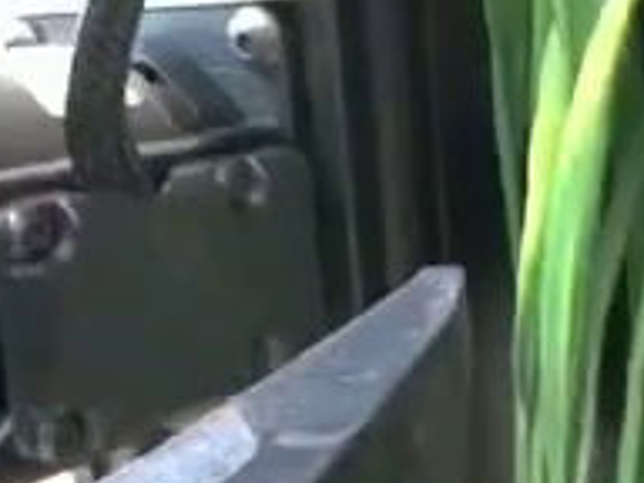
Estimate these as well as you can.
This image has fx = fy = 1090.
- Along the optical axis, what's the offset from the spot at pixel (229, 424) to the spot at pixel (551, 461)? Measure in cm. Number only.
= 6.6
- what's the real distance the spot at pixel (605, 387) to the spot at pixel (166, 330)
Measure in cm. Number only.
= 5.5
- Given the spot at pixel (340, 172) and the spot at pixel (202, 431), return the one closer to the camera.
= spot at pixel (202, 431)
